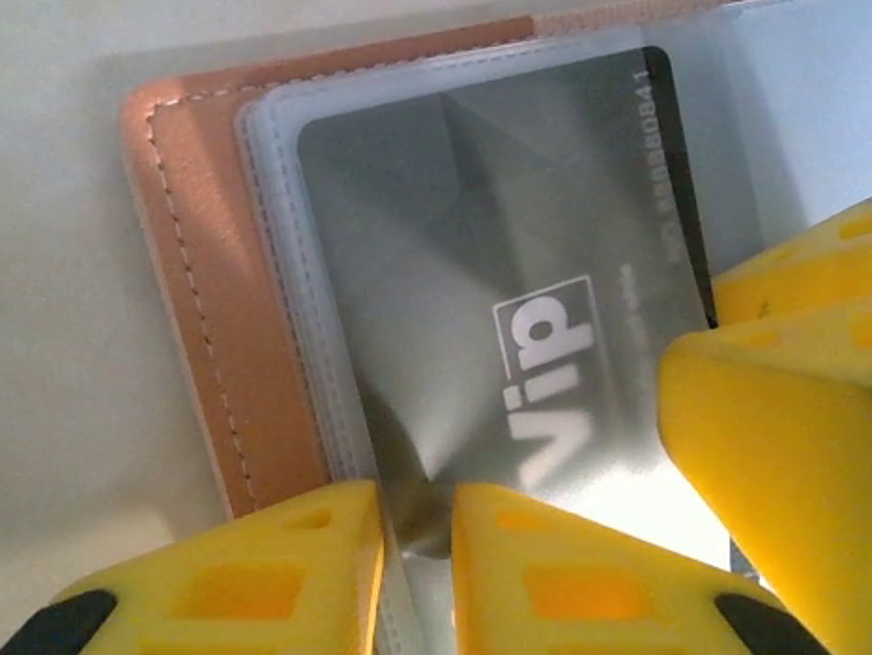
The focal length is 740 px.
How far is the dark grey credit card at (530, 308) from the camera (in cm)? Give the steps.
True size ≈ 5.6 cm
Edge pixels: (478, 85), (573, 491)
Size in pixels = √((573 − 478)² + (491 − 85)²) = 417 px
Depth = focal length × true size ÷ size in pixels = 740 × 5.6 ÷ 417 = 9.9 cm
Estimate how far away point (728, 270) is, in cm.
11.2
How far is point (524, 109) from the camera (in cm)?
9.8
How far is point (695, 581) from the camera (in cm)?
6.6
